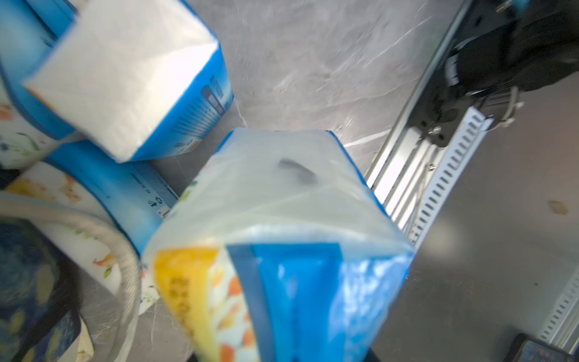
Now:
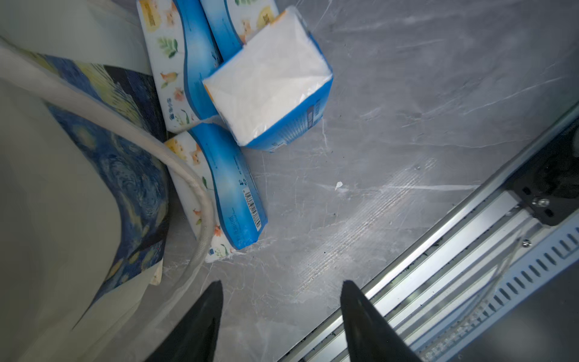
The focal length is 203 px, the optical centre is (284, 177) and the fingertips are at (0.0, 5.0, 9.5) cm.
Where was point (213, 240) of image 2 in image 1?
[142, 282]
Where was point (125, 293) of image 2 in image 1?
out of view
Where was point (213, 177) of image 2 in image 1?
[107, 210]
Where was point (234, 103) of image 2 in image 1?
[90, 105]
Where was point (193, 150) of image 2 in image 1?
[63, 184]
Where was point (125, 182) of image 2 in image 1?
out of view
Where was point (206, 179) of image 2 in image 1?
[99, 214]
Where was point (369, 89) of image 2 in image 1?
[275, 57]
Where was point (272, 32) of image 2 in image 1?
out of view
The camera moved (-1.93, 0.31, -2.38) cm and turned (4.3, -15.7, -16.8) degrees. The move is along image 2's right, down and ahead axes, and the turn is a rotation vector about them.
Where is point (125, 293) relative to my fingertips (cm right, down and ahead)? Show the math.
Same point in image 1: out of view, so can't triangulate
Depth by eye ≈ 22.3 cm
Right of the camera ≈ -17.5 cm
Down from the camera ≈ 11.9 cm
From the fingertips = (right, down, depth) - fingertips = (-17.5, 11.9, 22.3) - (0.0, 5.0, 9.5) = (-17.5, 6.9, 12.8) cm
Between the fingers? no
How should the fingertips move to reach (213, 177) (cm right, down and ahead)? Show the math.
Same point in image 1: (107, 210)
Lens distortion: small
Without the rotation = (107, 210) rotated by (-4.3, 15.7, 16.8) degrees = (183, 182)
Parallax in x = 183 - 213 = -30 px
Pixels from centre = 183 - 284 = -101 px
Depth = (focal length × move right - pixels from centre × move ahead) / parallax = (203 × (-1.93) - (-101) × (-2.38)) / (-30) = (-391.79 - 240.38) / (-30) = -632.17 / (-30) = 21.1 cm
Right of the camera = (x - centre x) × depth / focal length = (213 - 284) × 21.1 / 203 = -7.4 cm
Down from the camera = (y - centre y) × depth / focal length = (177 - 177) × 21.1 / 203 = 0.0 cm
From the fingertips = (right, down, depth) - fingertips = (-7.4, 0.0, 21.1) - (0.0, 5.0, 9.5) = (-7.4, -5.0, 11.6) cm
Between the fingers? no
